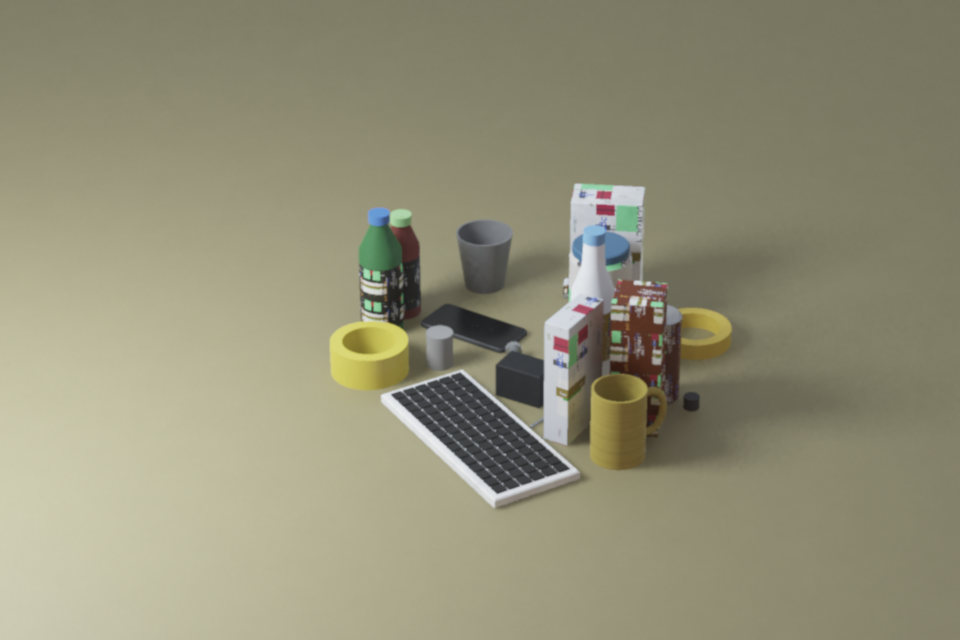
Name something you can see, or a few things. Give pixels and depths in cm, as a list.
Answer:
- cup [484,254]: 350.4 cm
- box [640,336]: 313.3 cm

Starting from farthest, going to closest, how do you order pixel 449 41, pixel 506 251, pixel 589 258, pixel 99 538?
pixel 449 41 → pixel 506 251 → pixel 589 258 → pixel 99 538

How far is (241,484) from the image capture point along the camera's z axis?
3.115 metres

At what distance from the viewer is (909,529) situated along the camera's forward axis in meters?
3.019

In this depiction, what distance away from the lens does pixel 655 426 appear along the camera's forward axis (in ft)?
10.413

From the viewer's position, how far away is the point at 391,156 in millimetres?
3953

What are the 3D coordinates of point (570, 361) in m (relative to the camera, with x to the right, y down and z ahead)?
(0.118, 0.054, 3.129)

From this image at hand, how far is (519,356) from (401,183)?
0.659 meters

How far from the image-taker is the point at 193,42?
4367 mm

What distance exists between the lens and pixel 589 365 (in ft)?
10.440

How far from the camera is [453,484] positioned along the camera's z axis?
10.211 ft

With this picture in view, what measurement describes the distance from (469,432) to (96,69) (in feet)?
4.597

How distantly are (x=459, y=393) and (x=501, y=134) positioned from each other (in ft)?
2.813

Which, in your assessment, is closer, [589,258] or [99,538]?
[99,538]

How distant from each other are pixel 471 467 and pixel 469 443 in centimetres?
5.8

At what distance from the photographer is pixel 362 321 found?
3441 mm

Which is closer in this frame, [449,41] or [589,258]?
[589,258]

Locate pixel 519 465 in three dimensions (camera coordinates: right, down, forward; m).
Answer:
(0.052, 0.190, 3.119)
